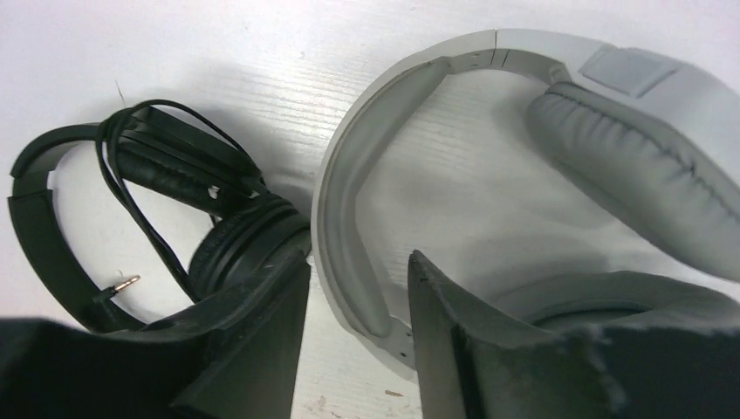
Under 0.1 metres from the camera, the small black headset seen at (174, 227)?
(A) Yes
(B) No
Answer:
(B)
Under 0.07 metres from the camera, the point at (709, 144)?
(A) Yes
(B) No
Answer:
(B)
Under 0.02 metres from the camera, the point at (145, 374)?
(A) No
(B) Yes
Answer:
(A)
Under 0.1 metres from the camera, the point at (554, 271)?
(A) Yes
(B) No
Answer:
(B)
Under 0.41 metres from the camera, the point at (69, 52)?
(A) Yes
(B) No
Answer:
(A)
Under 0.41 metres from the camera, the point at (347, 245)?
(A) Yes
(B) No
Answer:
(A)
